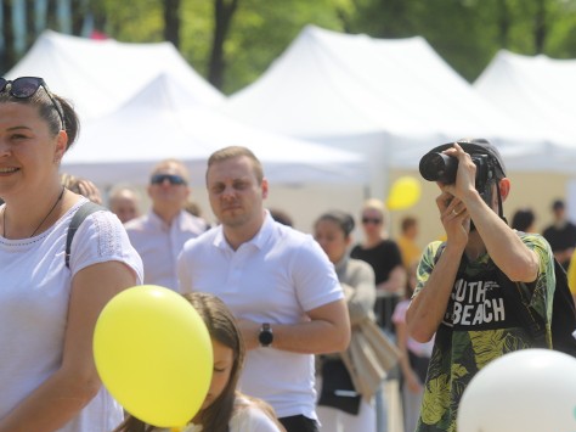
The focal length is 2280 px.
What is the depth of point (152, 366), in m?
5.571
